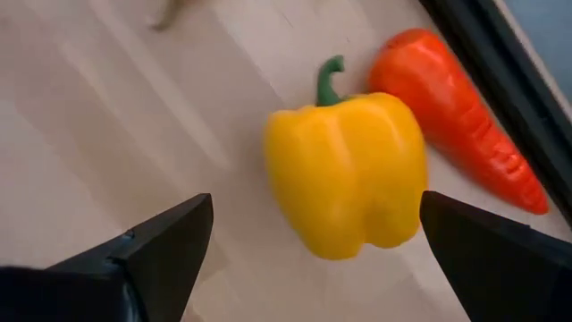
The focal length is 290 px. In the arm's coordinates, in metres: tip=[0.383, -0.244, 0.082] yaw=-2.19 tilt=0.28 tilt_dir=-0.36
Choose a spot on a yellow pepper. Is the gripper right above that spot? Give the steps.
Yellow pepper: pixel (344, 150)
Where the gripper would land: (312, 204)
Gap right in the picture ≈ 0.012 m
Gap up in the picture ≈ 0.022 m
Picture right, in the arm's axes = (cos(yaw), sin(yaw)) = (cos(-2.19), sin(-2.19)) = (-0.580, -0.814)
Picture up, in the arm's axes = (-sin(yaw), cos(yaw)) = (0.814, -0.580)
Move = gap right × picture right + gap up × picture up = 0.012 × (-0.580, -0.814) + 0.022 × (0.814, -0.580) = (0.011, -0.023) m
Target = tip + move = (0.383, -0.244) + (0.011, -0.023) = (0.394, -0.267) m
Length of the move = √(0.011² + (-0.023)²) = 0.025 m
Lined up (within 0.02 m)? 0.025 ≥ 0.02, so no
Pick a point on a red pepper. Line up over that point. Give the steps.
Red pepper: pixel (417, 74)
Where the gripper would land: (312, 204)
Gap right in the picture ≈ 0.050 m
Gap up in the picture ≈ 0.059 m
Picture right, in the arm's axes = (cos(yaw), sin(yaw)) = (cos(-2.19), sin(-2.19)) = (-0.580, -0.814)
Picture up, in the arm's axes = (-sin(yaw), cos(yaw)) = (0.814, -0.580)
Move = gap right × picture right + gap up × picture up = 0.050 × (-0.580, -0.814) + 0.059 × (0.814, -0.580) = (0.019, -0.075) m
Target = tip + move = (0.383, -0.244) + (0.019, -0.075) = (0.402, -0.319) m
Length of the move = √(0.019² + (-0.075)²) = 0.077 m
Lined up before the move (within 0.02 m)? 0.077 ≥ 0.02, so no
